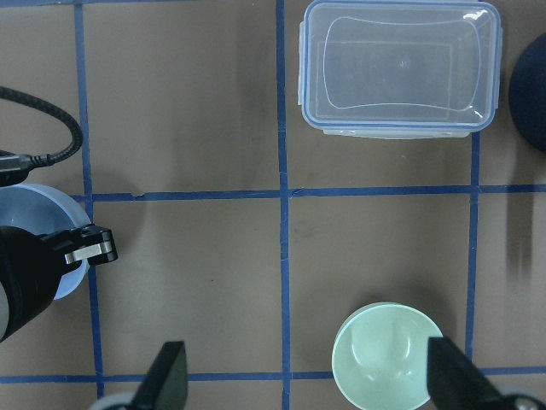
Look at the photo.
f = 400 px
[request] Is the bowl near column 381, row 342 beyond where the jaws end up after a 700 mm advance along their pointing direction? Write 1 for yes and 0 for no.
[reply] 0
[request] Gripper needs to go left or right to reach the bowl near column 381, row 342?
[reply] Right.
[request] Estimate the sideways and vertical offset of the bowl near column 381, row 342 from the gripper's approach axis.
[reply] Right 123 mm, down 153 mm.
